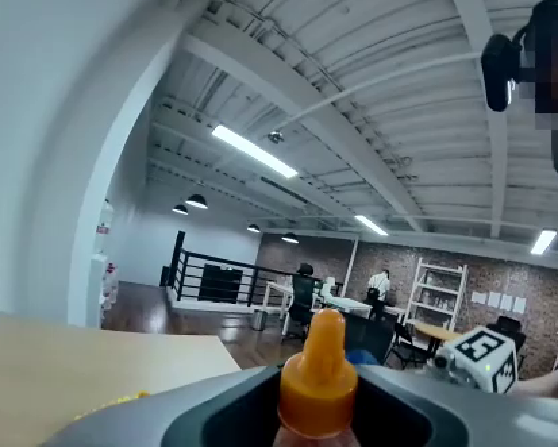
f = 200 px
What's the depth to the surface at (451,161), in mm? 1993 millimeters.
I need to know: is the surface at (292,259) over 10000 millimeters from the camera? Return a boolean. False
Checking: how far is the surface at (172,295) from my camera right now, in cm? 342.5 centimeters.
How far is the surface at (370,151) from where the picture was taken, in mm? 2394 millimeters.
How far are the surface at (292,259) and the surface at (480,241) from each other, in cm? 425.8 centimeters.
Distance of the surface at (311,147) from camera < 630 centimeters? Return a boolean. True
